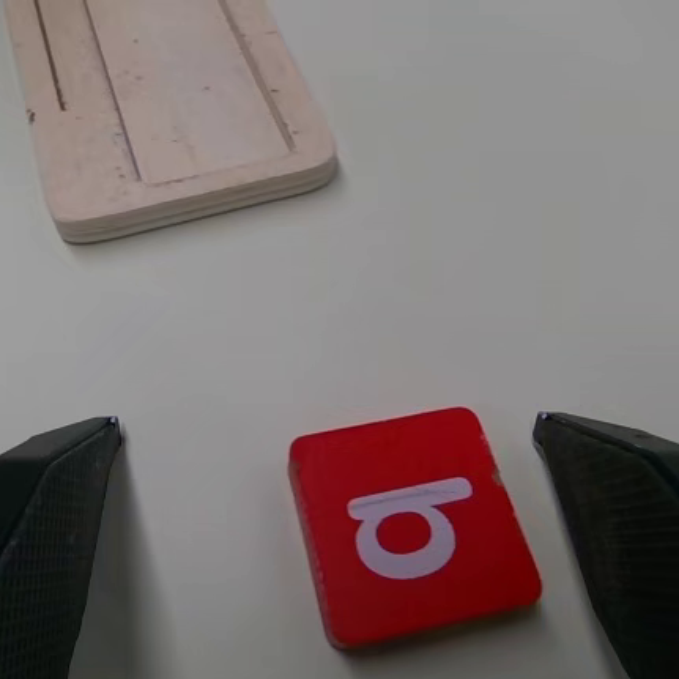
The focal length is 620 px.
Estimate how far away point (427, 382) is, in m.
0.108
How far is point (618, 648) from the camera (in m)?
0.078
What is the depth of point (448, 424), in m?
0.095
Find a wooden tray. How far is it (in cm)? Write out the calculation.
Pixel: (174, 114)
Opposite edges: (32, 125), (295, 66)
Apparent span = sqrt((295 - 32)^2 + (125 - 66)^2) = 270 px
Physical span: about 5.7 cm
Distance = focal length * physical span / apparent span = 620 * 5.7 / 270 = 13.1 cm
